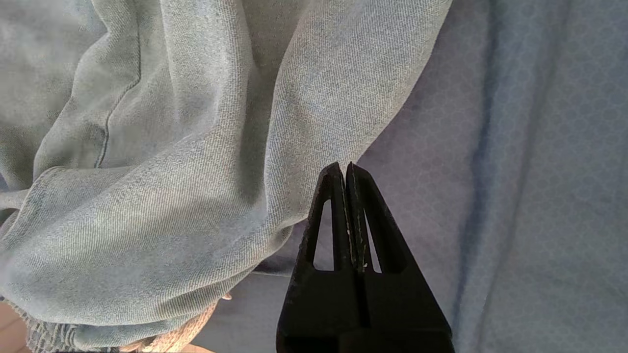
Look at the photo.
what depth is the spot at pixel x=124, y=235 at
In millimeters, please. Number only.
194

Where along the depth axis is the spot at pixel x=471, y=39, counting from the camera in millimeters? Number only.
167

How far does the spot at pixel x=309, y=142 lie from the point of view of this shot in millimeters? Number only.
157

How far away does the spot at pixel x=143, y=156 sit from the point where this was shot in millimeters? Number only.
208

